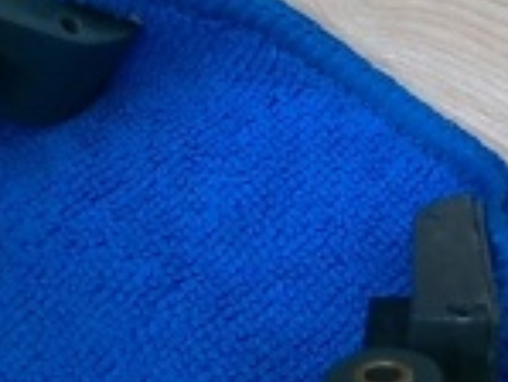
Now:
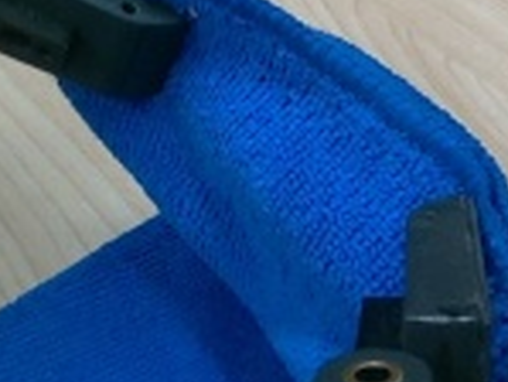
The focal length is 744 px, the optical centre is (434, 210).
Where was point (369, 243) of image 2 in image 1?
moved
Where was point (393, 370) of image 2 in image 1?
on the gripper
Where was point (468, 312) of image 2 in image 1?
on the gripper
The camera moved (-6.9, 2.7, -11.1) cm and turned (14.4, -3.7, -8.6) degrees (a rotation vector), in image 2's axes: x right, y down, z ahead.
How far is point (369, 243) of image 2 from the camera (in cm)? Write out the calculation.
Same point in image 1: it moved, so can't triangulate
Depth ≈ 10.3 cm
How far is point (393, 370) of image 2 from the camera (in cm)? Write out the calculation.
Same point in image 1: it moves with the camera, so can't triangulate
Depth ≈ 6.9 cm
